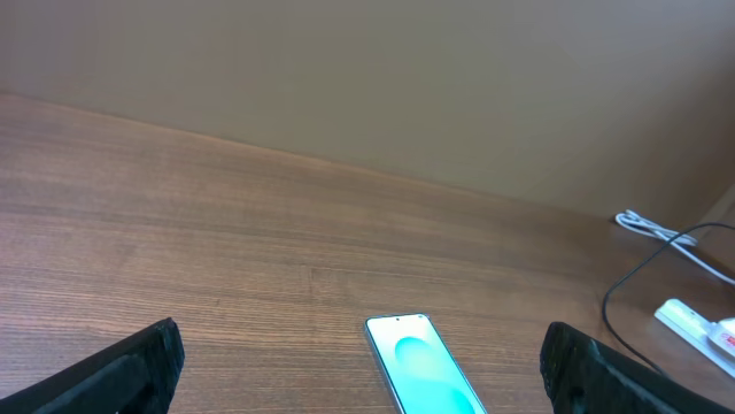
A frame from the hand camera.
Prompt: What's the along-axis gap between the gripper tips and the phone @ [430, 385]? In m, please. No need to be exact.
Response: 0.13 metres

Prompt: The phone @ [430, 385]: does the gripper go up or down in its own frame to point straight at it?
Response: down

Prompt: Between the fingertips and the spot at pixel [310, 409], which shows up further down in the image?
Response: the spot at pixel [310, 409]

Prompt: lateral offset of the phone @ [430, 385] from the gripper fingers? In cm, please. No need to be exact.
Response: 5 centimetres to the right

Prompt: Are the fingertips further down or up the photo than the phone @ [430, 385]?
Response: up

